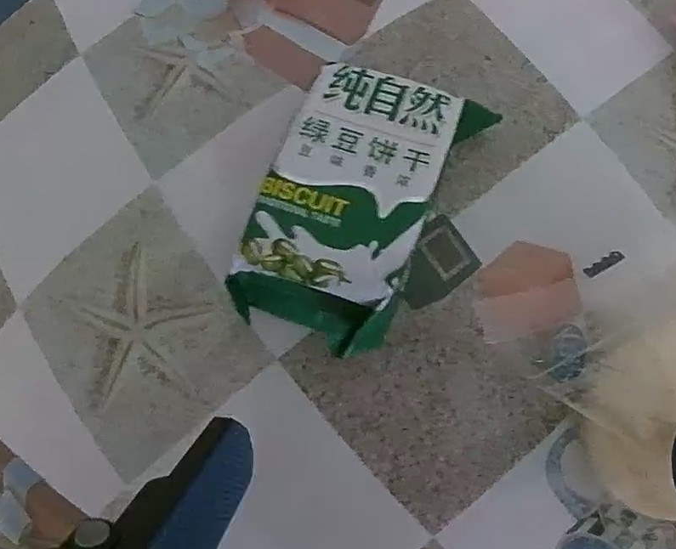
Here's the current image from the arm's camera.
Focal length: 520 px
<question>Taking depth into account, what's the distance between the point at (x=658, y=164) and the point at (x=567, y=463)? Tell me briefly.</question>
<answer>They're about 105 millimetres apart.</answer>
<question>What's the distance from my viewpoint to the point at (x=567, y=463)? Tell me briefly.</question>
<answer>Roughly 135 millimetres from the viewpoint.</answer>
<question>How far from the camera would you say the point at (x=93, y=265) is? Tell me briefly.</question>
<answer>The depth is 151 millimetres.</answer>
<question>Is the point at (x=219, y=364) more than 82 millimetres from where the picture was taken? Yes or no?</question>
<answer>yes</answer>
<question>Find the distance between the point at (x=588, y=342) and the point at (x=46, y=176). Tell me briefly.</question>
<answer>That's roughly 184 millimetres.</answer>
